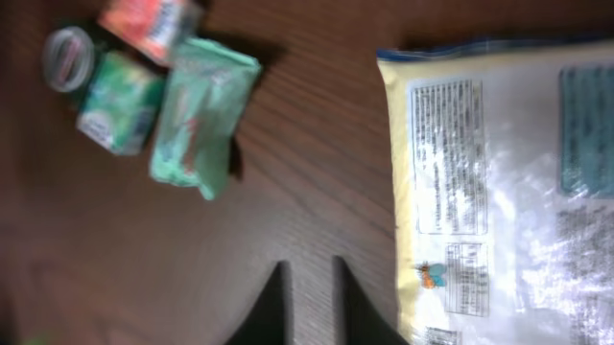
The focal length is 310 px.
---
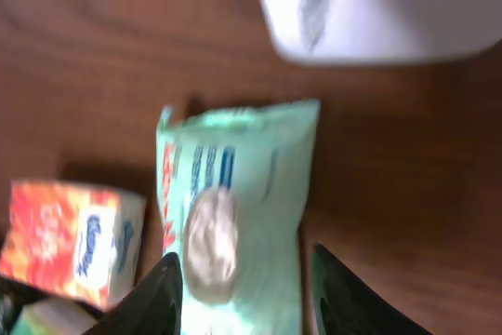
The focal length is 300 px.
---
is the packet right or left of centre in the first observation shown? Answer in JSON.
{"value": "left"}
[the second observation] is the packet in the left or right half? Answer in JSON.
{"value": "left"}
